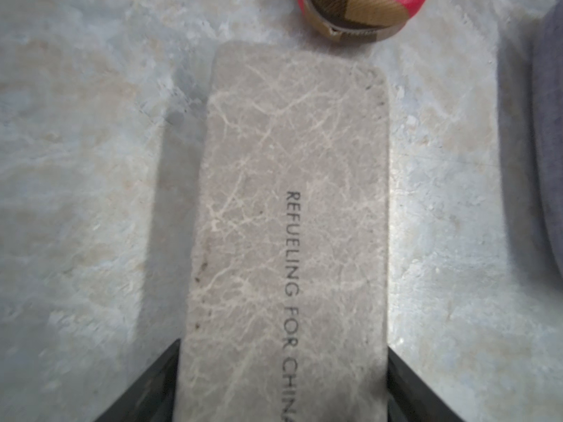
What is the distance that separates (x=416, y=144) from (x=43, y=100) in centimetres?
17.5

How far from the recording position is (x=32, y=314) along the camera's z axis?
9.1 cm

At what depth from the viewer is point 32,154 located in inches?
3.87

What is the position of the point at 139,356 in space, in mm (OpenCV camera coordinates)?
(-57, 55, 95)

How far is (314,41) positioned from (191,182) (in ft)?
0.302

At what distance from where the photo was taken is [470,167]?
12.9cm

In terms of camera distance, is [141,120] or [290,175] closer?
[290,175]

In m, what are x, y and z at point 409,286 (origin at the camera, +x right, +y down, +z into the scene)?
(0.063, 0.035, 0.116)

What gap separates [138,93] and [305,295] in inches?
4.31

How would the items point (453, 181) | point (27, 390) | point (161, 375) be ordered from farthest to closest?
point (453, 181)
point (27, 390)
point (161, 375)

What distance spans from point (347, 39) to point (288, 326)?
120mm

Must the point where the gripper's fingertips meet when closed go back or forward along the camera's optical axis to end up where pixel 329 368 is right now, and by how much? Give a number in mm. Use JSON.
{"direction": "back", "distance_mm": 25}

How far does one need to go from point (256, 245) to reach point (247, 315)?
0.019 meters

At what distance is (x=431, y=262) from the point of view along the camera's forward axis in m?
0.119

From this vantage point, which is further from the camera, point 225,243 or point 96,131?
point 96,131

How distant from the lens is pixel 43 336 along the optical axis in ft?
0.299

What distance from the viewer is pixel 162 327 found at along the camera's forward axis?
9.7 cm

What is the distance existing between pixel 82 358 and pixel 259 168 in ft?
0.325

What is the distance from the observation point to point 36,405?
3.46 inches

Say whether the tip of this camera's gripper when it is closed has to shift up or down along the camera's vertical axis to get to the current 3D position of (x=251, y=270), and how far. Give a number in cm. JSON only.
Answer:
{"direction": "up", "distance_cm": 3.5}

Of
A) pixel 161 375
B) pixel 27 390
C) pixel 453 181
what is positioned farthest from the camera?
pixel 453 181

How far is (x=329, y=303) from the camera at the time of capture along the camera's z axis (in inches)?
2.88

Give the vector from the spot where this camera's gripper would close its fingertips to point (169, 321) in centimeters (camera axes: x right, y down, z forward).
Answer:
(-4.7, -0.9, 0.4)

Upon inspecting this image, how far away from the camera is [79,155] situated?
10.1cm

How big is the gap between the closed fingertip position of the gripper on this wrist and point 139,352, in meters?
0.058

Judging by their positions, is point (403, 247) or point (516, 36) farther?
point (516, 36)

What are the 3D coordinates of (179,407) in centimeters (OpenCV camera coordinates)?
(-2.8, 5.0, 6.3)
